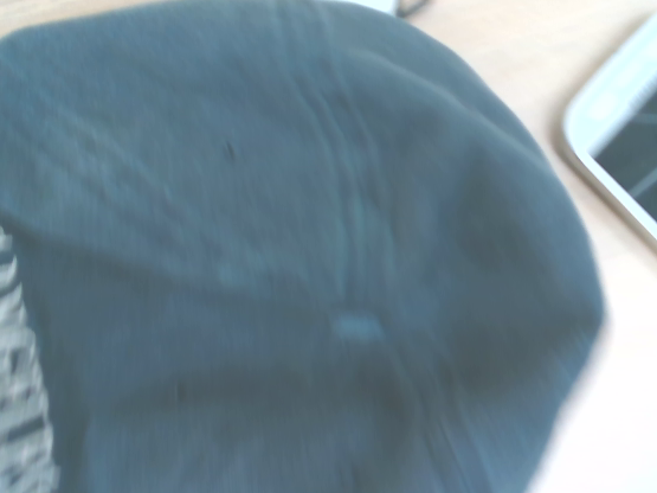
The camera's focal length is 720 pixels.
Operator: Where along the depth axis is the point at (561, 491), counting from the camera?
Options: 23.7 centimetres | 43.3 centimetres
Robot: 23.7 centimetres
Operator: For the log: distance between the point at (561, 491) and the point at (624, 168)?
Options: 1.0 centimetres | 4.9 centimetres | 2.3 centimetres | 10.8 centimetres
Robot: 10.8 centimetres
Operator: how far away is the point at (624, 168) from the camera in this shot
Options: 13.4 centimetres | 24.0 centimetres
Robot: 24.0 centimetres
